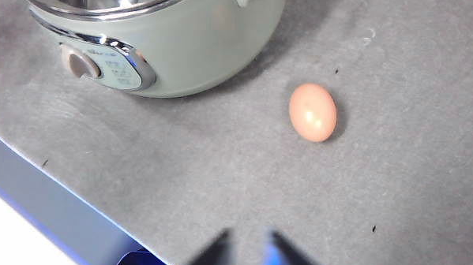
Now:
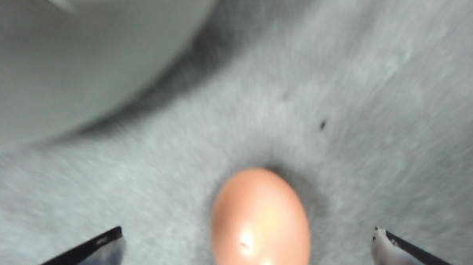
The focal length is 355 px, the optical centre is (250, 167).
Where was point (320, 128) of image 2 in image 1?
[336, 72]
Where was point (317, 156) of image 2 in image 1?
[335, 85]
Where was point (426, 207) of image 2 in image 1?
[394, 98]
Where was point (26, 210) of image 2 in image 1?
[197, 128]
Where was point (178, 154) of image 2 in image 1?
[267, 94]
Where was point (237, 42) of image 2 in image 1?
[289, 42]
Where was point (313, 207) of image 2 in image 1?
[337, 107]
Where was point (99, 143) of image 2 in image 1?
[228, 95]
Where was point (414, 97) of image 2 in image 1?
[380, 52]
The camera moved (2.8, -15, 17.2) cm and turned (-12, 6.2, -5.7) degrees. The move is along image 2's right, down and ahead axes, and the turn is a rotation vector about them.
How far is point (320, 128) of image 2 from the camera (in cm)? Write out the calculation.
In image 1: (336, 72)
Lens distortion: small
Without the rotation = (336, 72) rotated by (12, -6.2, 5.7) degrees = (315, -2)
Shift in y = -2 - 128 = -130 px
Pixels from centre = -2 - 167 = -169 px
Depth = (focal length × move down - pixels from centre × move ahead) / shift = (355 × (-15) - (-169) × 17.2) / (-130) = (-5325 - (-2906.8)) / (-130) = -2418.2 / (-130) = 18.6 cm
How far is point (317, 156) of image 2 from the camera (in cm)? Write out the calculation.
In image 1: (335, 85)
Lens distortion: small
Without the rotation = (335, 85) rotated by (12, -6.2, 5.7) degrees = (312, 12)
Shift in y = 12 - 156 = -144 px
Pixels from centre = 12 - 167 = -155 px
Depth = (focal length × move down - pixels from centre × move ahead) / shift = (355 × (-15) - (-155) × 17.2) / (-144) = (-5325 - (-2666)) / (-144) = -2659 / (-144) = 18.5 cm
